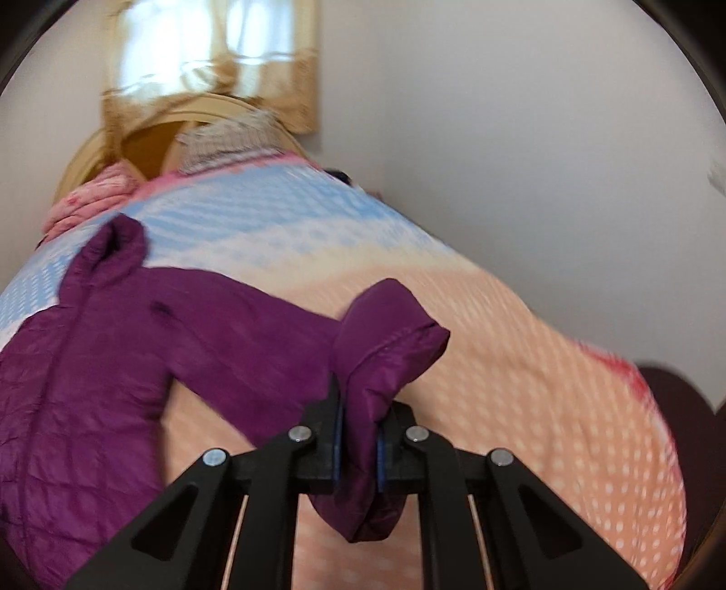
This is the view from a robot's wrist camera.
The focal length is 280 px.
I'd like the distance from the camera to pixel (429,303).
About 34.6 centimeters from the camera.

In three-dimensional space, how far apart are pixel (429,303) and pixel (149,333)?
Around 34.9 centimeters, point to point.

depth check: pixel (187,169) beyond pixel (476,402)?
Yes.

